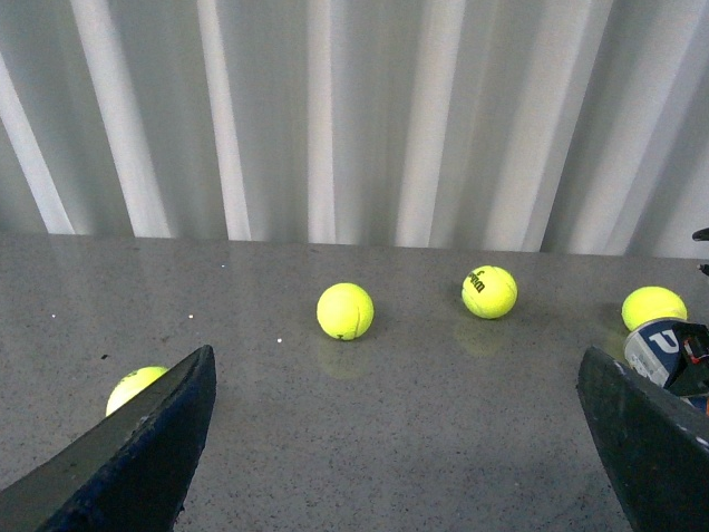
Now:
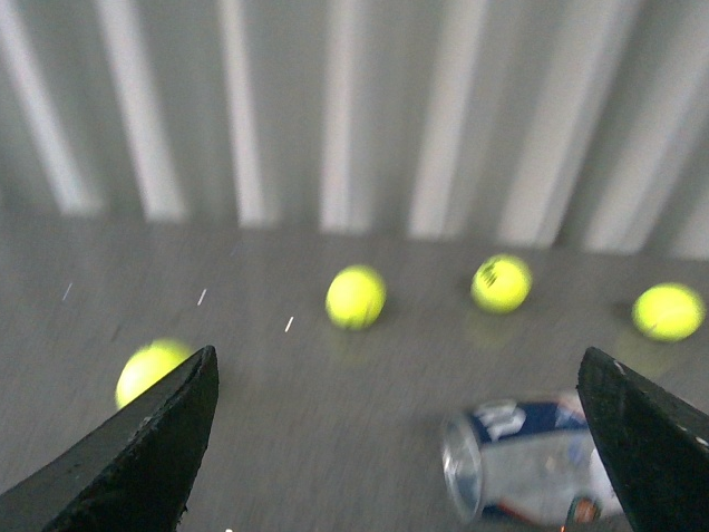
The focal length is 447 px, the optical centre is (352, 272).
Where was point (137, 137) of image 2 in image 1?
[122, 156]
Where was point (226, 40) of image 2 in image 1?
[208, 57]
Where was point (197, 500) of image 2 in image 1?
[193, 517]
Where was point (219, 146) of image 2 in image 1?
[204, 162]
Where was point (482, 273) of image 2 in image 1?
[471, 280]
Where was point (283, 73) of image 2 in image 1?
[266, 88]
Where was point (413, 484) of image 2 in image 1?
[409, 495]
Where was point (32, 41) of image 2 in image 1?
[13, 64]
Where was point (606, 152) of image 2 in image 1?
[588, 155]
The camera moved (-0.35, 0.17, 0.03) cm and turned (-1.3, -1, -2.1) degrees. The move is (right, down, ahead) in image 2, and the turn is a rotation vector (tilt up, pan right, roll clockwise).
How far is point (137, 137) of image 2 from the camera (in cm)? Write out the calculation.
Same point in image 1: (122, 156)
Lens distortion: small
Corrected for the turn = (122, 156) rotated by (1.3, 1, 2.1) degrees = (135, 138)
Parallax in x = 135 − 137 = -2 px, too small to triangulate
Depth ≈ 66.3 cm
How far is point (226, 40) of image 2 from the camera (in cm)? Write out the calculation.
Same point in image 1: (208, 57)
Lens distortion: small
Corrected for the turn = (208, 57) rotated by (1.3, 1, 2.1) degrees = (223, 41)
Parallax in x = 223 − 226 = -3 px, too small to triangulate
Depth ≈ 58.0 cm
